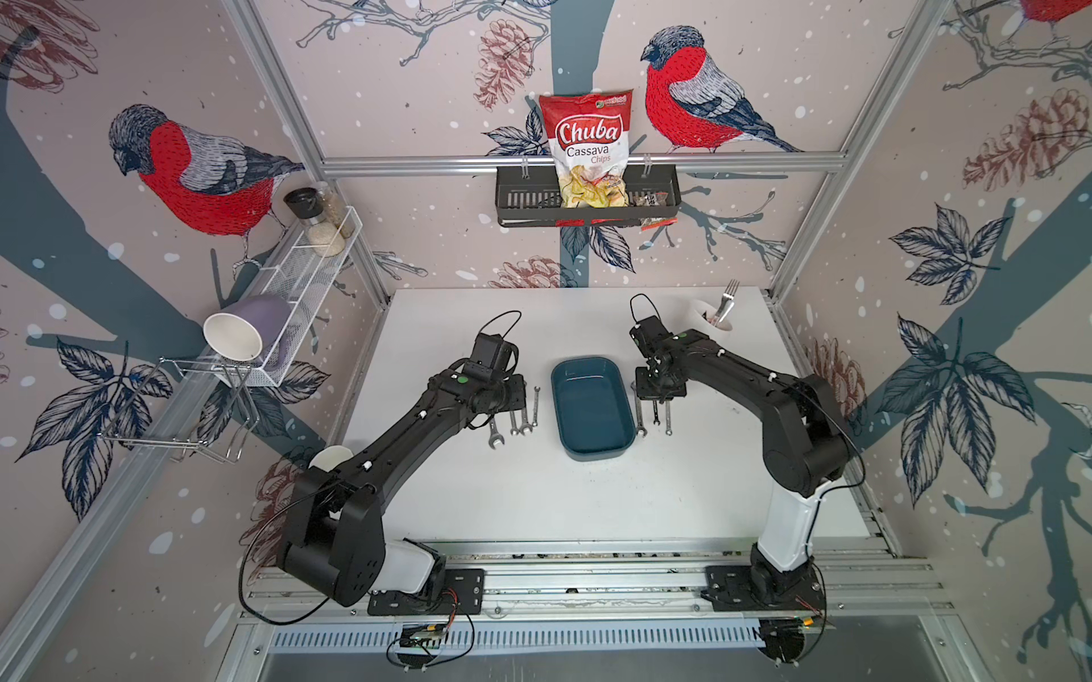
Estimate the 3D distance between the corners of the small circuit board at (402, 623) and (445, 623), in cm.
7.8
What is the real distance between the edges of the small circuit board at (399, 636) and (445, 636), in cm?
8.3
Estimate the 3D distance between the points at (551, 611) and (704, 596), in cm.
26.9
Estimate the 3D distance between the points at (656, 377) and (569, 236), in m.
0.526
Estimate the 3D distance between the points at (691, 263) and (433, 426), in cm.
93.9
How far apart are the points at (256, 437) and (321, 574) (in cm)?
49.6
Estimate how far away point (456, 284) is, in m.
1.255
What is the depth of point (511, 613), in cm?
73.5
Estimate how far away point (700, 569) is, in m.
0.782
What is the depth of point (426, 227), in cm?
111.0
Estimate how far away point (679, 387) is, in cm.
86.3
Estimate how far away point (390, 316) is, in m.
1.229
